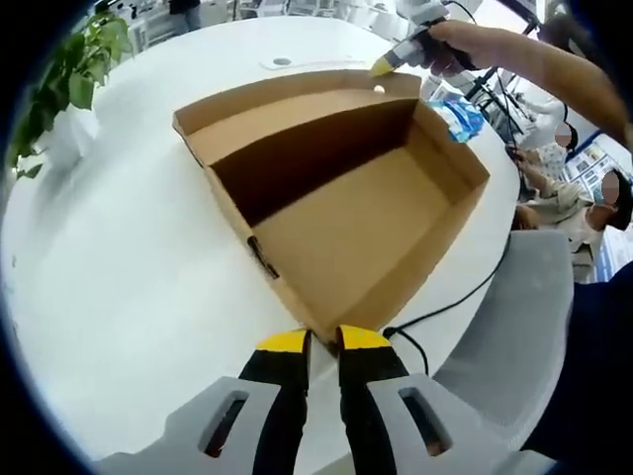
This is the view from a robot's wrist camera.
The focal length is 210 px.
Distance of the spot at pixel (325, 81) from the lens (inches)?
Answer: About 11.1 inches from the camera.
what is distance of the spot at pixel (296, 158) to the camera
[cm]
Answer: Depth: 19.1 centimeters.
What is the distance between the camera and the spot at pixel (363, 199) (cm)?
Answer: Close to 24.8 centimeters.
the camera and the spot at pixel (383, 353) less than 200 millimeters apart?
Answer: yes
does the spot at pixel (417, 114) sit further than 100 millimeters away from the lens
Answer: yes
